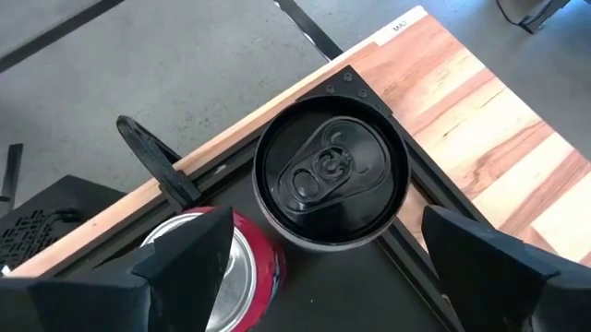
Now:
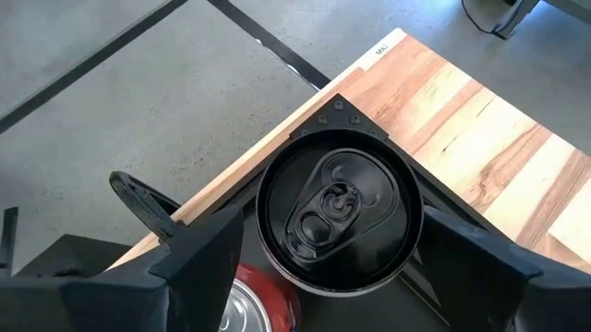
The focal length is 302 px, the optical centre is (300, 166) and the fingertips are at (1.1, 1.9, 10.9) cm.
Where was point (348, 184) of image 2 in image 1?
[344, 150]
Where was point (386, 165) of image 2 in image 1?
[383, 139]
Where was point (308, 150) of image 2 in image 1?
[311, 113]
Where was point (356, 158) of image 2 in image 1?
[357, 127]
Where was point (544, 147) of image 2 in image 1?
[543, 143]
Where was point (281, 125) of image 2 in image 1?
[287, 91]
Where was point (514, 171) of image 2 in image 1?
[510, 164]
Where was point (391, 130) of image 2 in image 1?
[397, 109]
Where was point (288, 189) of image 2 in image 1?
[287, 146]
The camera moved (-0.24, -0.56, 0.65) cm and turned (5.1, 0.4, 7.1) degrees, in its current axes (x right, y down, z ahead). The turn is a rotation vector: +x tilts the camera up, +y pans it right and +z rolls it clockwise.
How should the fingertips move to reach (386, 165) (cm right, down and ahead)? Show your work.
Same point in image 1: (383, 139)
Lens distortion: small
Without the rotation = (383, 139) rotated by (-5.1, -0.4, -7.1) degrees = (378, 156)
Disparity in y = 156 - 165 = -9 px, too small to triangulate
Estimated depth ≈ 10.4 cm
Right of the camera = (x - centre x) × depth / focal length = (386 - 300) × 10.4 / 302 = 3.0 cm
Down from the camera = (y - centre y) × depth / focal length = (165 - 166) × 10.4 / 302 = 0.0 cm
Offset = (right, down, depth) - fingertips = (3.0, 0.0, 10.4) - (1.1, 1.9, 10.9) = (1.9, -1.9, -0.5) cm
Between the fingers? no
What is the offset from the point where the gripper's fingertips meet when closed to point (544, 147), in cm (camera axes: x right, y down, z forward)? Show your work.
Same point in image 1: (543, 143)
Lens distortion: small
Without the rotation = (543, 143) rotated by (-5.1, -0.4, -7.1) degrees = (535, 141)
Disparity in x = 535 - 544 = -9 px, too small to triangulate
Estimated depth ≈ 26.4 cm
Right of the camera ≈ 21.6 cm
Down from the camera ≈ -1.7 cm
Offset = (right, down, depth) - fingertips = (21.6, -1.7, 26.4) - (1.1, 1.9, 10.9) = (20.5, -3.6, 15.5) cm
Between the fingers? no
